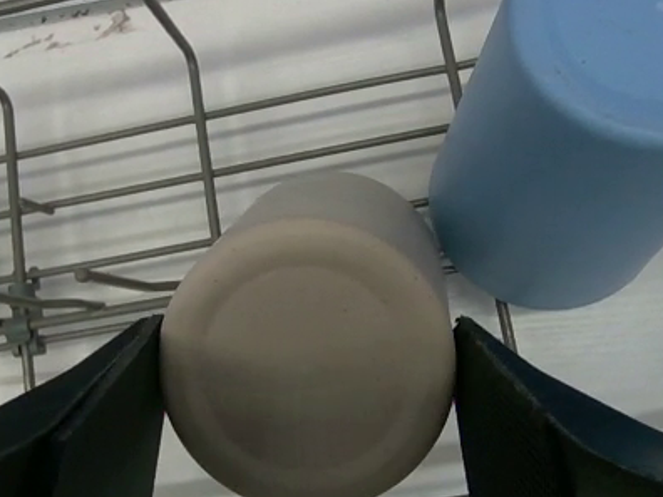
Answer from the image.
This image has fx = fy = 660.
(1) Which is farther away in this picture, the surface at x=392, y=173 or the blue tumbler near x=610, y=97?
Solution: The surface at x=392, y=173.
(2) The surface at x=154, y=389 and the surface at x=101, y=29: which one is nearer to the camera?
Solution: The surface at x=154, y=389.
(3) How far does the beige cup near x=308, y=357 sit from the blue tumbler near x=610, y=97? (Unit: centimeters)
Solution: Approx. 7.8 centimeters.
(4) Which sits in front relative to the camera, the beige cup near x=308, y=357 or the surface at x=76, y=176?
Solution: The beige cup near x=308, y=357.
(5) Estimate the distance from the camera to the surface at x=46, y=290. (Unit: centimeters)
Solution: Approx. 30.5 centimeters.
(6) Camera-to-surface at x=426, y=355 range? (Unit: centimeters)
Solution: Approx. 12.9 centimeters.
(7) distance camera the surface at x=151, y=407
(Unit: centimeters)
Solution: Approx. 12.9 centimeters.
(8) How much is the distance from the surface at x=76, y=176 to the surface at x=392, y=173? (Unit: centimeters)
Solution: Approx. 15.3 centimeters.
